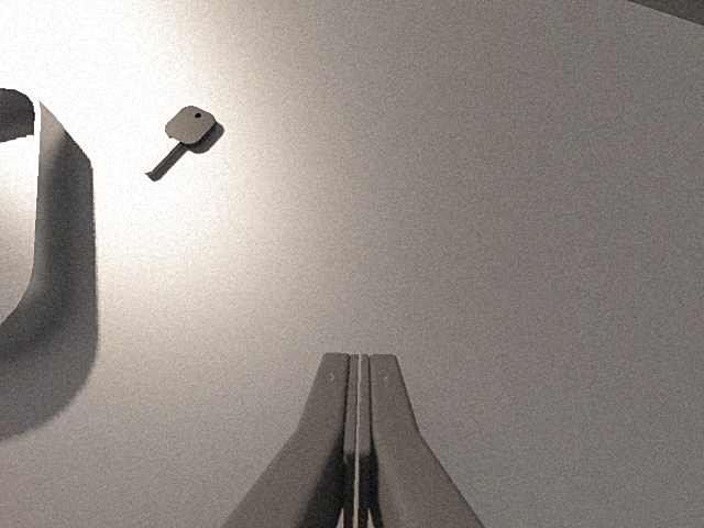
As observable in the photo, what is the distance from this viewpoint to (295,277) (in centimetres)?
18.3

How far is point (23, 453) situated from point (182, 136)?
165 mm

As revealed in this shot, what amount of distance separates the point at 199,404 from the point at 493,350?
128mm

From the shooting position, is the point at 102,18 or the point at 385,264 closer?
the point at 385,264

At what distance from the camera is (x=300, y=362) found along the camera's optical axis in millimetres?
167

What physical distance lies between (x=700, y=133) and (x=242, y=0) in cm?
29.8

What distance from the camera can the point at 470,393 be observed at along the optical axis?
0.522 ft

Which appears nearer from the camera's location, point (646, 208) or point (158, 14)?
point (646, 208)

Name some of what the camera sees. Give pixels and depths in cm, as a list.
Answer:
- key [184, 133]: 21.7 cm

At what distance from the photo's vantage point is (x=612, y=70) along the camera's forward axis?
230 mm

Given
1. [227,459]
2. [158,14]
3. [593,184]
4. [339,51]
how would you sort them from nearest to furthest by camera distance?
[227,459]
[593,184]
[339,51]
[158,14]

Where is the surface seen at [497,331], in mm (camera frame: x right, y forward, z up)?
(65, 169, -30)

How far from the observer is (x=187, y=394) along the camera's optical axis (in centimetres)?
16.3

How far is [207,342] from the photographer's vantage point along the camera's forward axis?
0.17 m

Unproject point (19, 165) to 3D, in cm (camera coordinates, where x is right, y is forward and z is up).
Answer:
(-18.5, 21.3, 5.5)

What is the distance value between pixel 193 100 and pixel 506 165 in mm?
188

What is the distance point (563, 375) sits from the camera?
0.528 ft

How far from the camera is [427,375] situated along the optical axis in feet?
0.53
